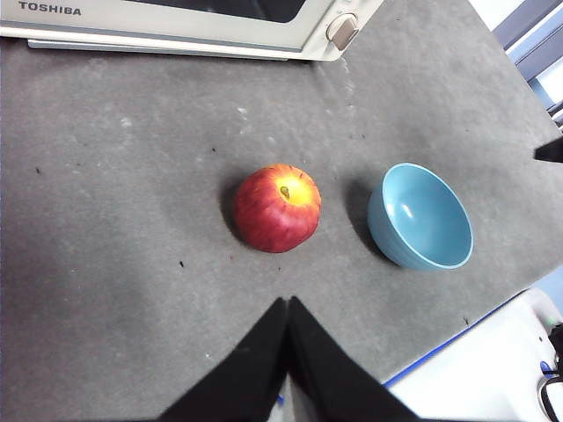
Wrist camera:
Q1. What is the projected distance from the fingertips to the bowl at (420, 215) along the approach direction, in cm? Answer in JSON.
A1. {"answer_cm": 33.6}

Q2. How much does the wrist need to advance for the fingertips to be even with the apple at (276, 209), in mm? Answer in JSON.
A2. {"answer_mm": 192}

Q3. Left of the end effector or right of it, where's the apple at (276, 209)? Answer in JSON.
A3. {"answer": "left"}

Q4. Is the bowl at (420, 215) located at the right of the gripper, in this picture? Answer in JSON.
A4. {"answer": true}

